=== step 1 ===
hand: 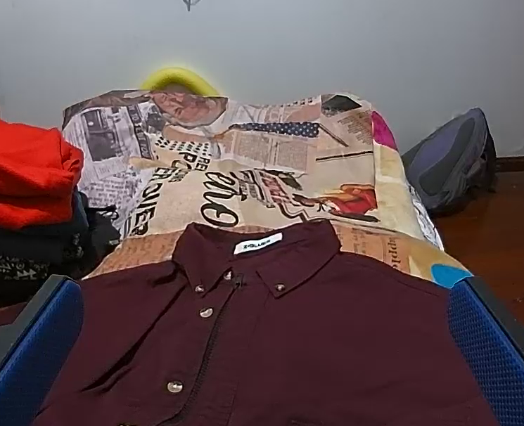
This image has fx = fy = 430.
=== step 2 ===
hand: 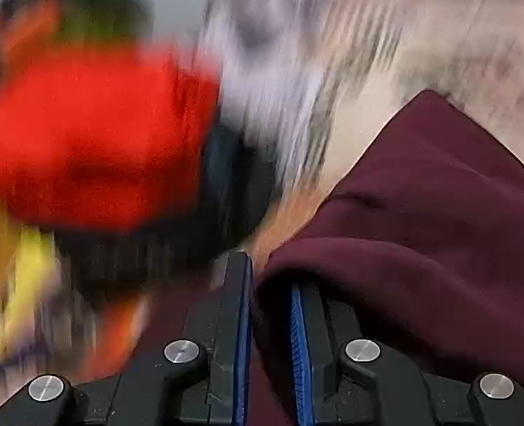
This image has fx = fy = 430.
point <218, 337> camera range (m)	0.1
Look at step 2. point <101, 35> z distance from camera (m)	1.5
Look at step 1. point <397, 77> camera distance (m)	1.7
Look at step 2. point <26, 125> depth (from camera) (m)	0.4
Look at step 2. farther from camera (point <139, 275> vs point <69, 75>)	point <139, 275>
